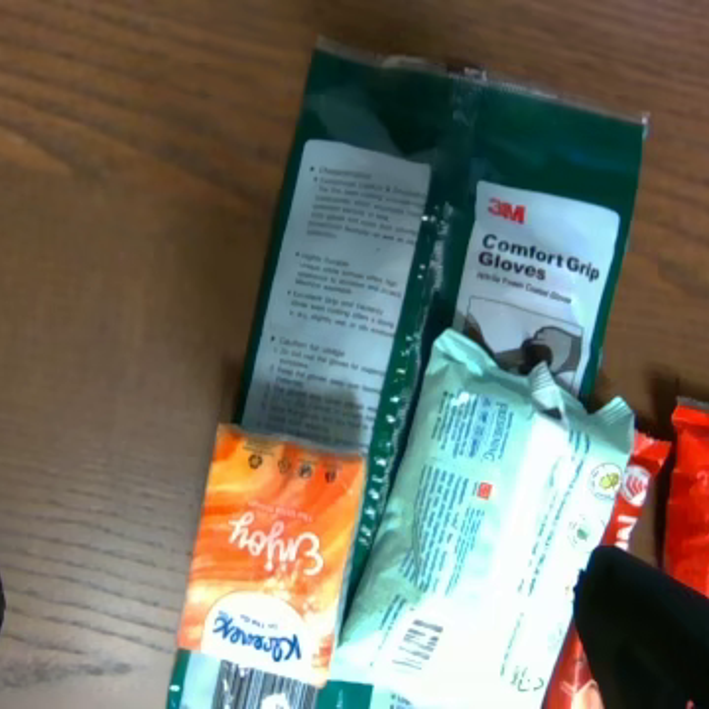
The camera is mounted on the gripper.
* **width across the orange tissue packet located at <272, 548>:** 5 centimeters.
* **camera depth of the orange tissue packet located at <272, 548>:** 20 centimeters.
* **object length the orange tissue packet located at <272, 548>:** 7 centimeters.
* **camera-to-pale green wipes packet located at <513, 461> distance:** 21 centimeters.
